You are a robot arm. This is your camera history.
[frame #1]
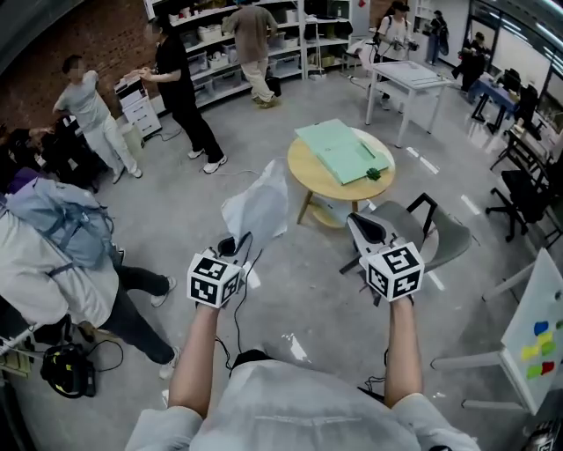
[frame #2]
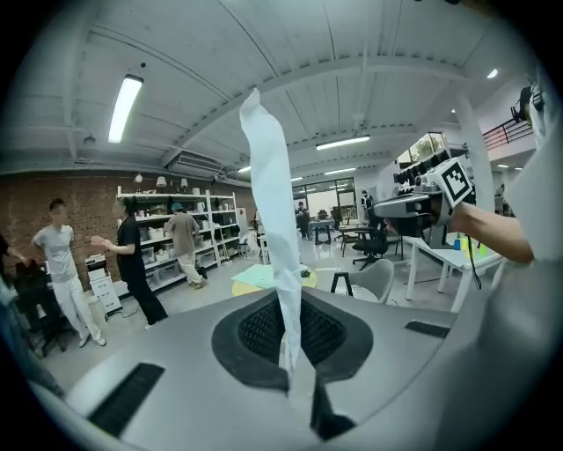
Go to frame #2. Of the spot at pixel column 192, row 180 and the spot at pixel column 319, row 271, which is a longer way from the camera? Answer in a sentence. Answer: My answer is the spot at pixel column 192, row 180.
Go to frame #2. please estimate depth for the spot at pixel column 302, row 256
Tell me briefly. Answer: About 3.34m from the camera.
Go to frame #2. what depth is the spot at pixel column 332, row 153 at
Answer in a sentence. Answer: The camera is 3.83m from the spot at pixel column 332, row 153.
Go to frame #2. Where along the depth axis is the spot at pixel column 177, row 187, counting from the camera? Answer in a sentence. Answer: It's roughly 2.48m from the lens.
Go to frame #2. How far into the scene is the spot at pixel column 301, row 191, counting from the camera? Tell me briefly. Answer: Roughly 5.39m from the viewpoint.
